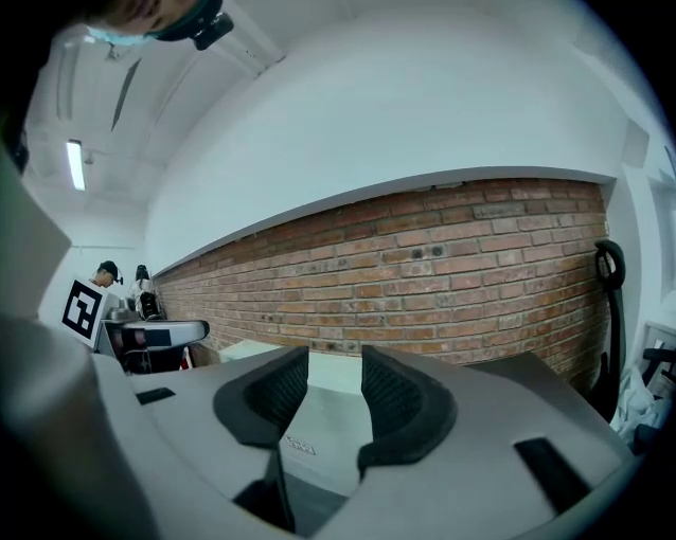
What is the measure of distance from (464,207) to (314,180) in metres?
0.554

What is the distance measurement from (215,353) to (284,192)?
1.420 m

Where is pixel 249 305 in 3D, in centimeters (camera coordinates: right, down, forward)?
(-52.3, 21.3, 86.5)

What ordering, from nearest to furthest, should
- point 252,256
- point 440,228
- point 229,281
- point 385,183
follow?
point 385,183 < point 440,228 < point 252,256 < point 229,281

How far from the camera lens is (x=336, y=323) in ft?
2.178

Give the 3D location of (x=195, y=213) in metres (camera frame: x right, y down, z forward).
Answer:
(-1.039, -0.407, 0.890)

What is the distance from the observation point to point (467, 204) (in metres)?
0.458

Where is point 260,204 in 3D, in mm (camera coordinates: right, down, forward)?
(-340, -284, 626)

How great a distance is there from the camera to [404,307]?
0.561m

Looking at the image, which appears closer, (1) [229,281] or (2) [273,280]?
(2) [273,280]

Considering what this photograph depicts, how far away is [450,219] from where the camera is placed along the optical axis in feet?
1.597

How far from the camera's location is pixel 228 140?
0.747 m

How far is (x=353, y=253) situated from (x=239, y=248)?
0.710 meters

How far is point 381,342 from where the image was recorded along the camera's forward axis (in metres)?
0.594

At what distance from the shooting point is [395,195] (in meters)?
0.553

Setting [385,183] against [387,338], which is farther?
[387,338]

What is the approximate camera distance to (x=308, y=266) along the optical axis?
0.703 meters

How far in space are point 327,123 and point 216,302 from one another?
1305 mm

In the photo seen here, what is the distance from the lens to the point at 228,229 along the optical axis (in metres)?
0.720

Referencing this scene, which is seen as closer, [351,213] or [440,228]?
[440,228]

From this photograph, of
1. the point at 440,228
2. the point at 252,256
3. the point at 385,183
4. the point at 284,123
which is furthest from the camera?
the point at 252,256

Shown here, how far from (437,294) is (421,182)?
38.9 centimetres

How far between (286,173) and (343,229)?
33.0 cm
